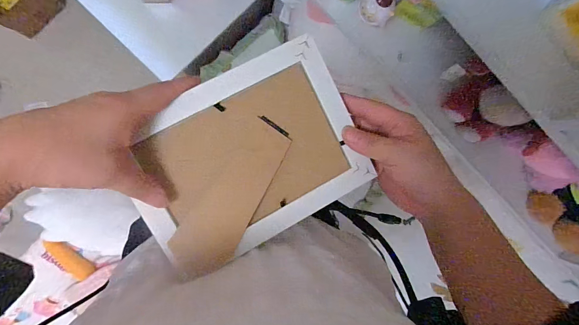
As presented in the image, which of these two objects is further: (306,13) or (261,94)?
(306,13)

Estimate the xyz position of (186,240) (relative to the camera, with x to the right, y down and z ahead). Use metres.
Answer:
(-0.083, 0.062, 0.257)

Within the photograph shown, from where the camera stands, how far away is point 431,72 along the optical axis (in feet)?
2.215

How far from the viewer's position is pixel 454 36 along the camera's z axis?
607 millimetres

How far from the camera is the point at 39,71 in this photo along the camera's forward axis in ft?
6.369

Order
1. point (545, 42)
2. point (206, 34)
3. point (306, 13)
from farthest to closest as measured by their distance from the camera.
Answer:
point (206, 34) > point (306, 13) > point (545, 42)

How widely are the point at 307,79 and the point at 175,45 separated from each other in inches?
36.00

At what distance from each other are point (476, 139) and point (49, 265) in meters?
1.332

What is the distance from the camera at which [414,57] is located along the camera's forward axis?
67.0cm

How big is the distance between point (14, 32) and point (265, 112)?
226.3 cm

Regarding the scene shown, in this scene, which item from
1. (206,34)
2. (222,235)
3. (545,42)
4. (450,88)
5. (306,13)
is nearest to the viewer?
(222,235)

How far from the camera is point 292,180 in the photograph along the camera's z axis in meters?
0.277

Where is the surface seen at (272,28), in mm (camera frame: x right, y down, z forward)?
(-57, -448, 1074)

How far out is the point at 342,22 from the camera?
74.4 cm

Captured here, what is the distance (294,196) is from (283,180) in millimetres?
17

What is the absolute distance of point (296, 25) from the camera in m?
0.919

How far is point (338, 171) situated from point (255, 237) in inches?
3.62

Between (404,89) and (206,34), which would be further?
(206,34)

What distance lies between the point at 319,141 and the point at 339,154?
0.072ft

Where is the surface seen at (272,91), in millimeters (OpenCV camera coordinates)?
(-14, -59, 267)

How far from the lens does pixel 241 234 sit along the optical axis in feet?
0.865

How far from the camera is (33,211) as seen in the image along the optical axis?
0.985 m

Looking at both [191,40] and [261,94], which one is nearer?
[261,94]
